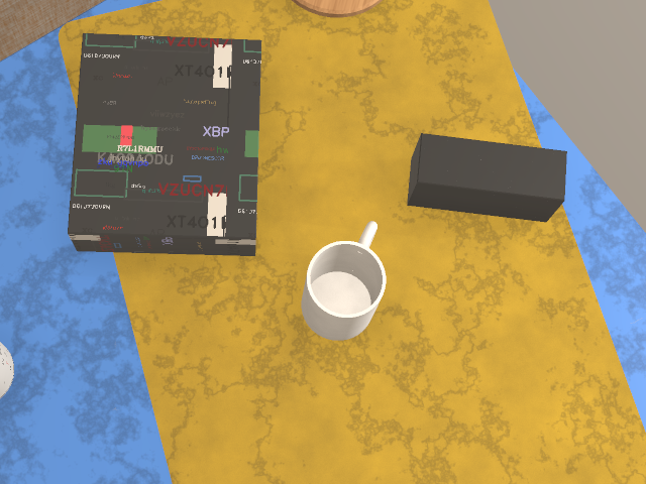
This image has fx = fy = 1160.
From the box located at [167, 145] to the block located at [487, 177] it is 30.0 centimeters.
From the lens, the mug located at [343, 287] is about 111.2 centimeters away.
The straight-line distance between the mug located at [343, 287] and point [227, 421] is 16.8 centimeters.
The camera is separated from the box located at [167, 145] by 107.8 centimeters.
The depth at the block located at [487, 177] is 108.2 centimeters.
In the real scene, point [461, 152] and point [152, 163] are separated by 28.8 centimeters, point to point.
Point [588, 266] sits 113.9 centimeters from the camera.
